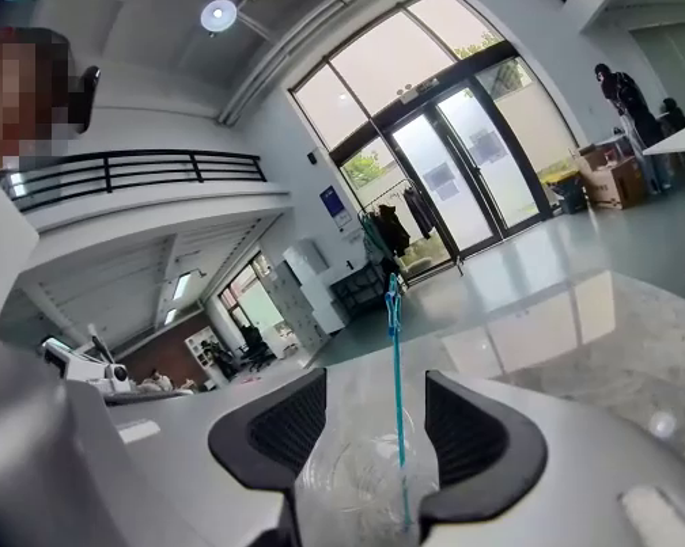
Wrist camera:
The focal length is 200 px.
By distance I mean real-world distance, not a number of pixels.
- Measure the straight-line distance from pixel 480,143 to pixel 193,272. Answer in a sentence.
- The distance is about 5.20 metres.
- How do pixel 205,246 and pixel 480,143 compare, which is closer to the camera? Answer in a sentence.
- Pixel 480,143 is nearer the lens.
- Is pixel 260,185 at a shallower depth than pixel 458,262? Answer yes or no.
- No
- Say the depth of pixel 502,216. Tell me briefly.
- Close to 2.41 metres.
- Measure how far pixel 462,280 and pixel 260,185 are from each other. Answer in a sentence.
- They're about 3.40 metres apart.
